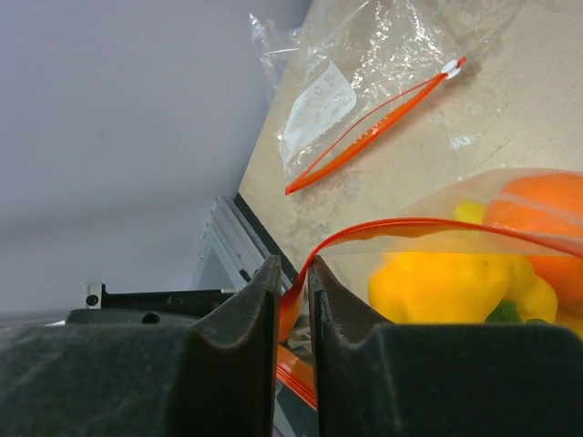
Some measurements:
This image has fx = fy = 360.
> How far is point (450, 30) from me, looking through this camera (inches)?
Point (450, 30) appears at a camera distance of 13.5 in.
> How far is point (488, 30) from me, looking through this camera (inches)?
Point (488, 30) appears at a camera distance of 12.4 in.
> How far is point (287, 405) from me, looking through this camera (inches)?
Point (287, 405) appears at a camera distance of 19.2 in.
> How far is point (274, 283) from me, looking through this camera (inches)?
Point (274, 283) appears at a camera distance of 4.3 in.
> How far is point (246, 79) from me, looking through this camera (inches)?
Point (246, 79) appears at a camera distance of 22.6 in.
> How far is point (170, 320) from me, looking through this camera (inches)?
Point (170, 320) appears at a camera distance of 7.0 in.
